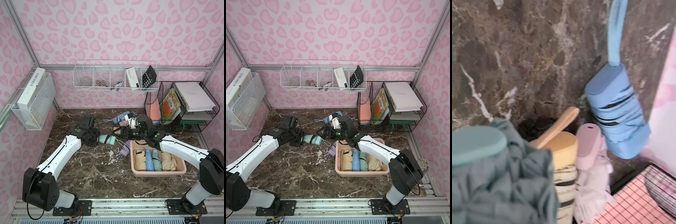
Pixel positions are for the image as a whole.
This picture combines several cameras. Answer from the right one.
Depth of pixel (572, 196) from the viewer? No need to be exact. Pixel (572, 196) has a depth from the camera of 30 cm.
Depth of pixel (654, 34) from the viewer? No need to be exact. Pixel (654, 34) has a depth from the camera of 42 cm.
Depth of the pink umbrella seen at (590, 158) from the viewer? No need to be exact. The pink umbrella seen at (590, 158) has a depth from the camera of 33 cm.
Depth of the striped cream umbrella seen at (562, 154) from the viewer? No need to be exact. The striped cream umbrella seen at (562, 154) has a depth from the camera of 26 cm.
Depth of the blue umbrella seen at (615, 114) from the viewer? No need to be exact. The blue umbrella seen at (615, 114) has a depth from the camera of 37 cm.
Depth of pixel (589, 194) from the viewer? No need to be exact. Pixel (589, 194) has a depth from the camera of 40 cm.
